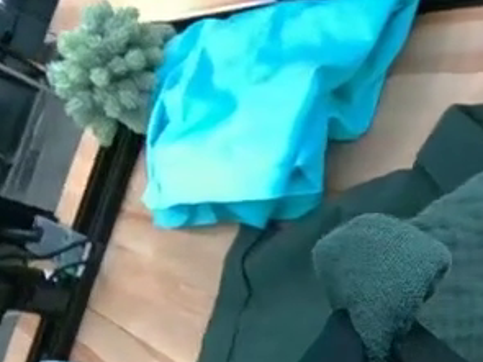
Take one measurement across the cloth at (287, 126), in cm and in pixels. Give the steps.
True size ≈ 19.3 cm
Opposite edges: (265, 6), (303, 213)
Apparent size = sqrt((303 - 265)^2 + (213 - 6)^2) = 210 px
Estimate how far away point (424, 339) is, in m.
0.087
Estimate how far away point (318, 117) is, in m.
0.404
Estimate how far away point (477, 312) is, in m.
0.123
